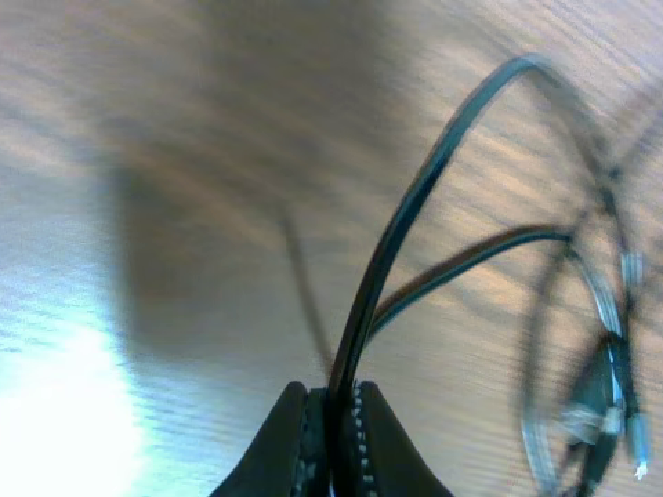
Seen from the camera, the spot at pixel column 641, row 407 lies further off than the spot at pixel column 89, row 373 by about 8.0 centimeters.
